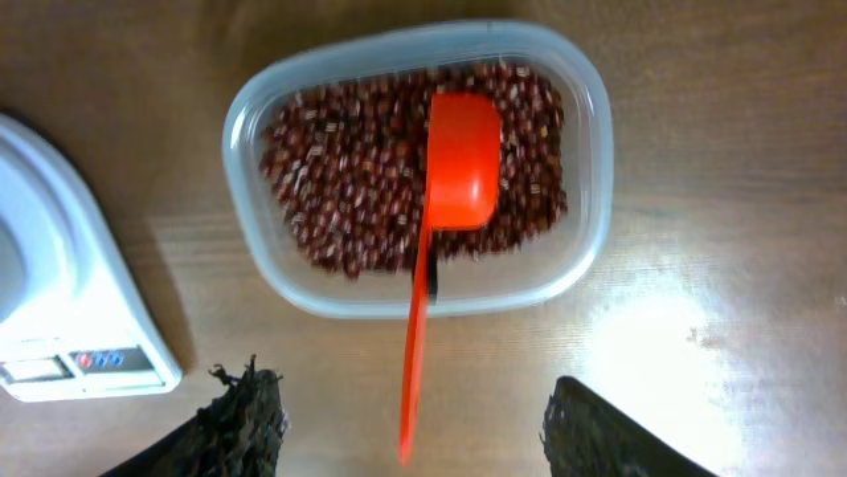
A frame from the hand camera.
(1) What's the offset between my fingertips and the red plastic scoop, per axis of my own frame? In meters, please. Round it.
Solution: 0.02 m right, 0.03 m up and 0.10 m forward.
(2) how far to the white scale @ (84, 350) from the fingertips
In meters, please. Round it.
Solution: About 0.34 m from the white scale.
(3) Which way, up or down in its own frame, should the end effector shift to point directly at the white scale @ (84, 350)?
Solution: Go down.
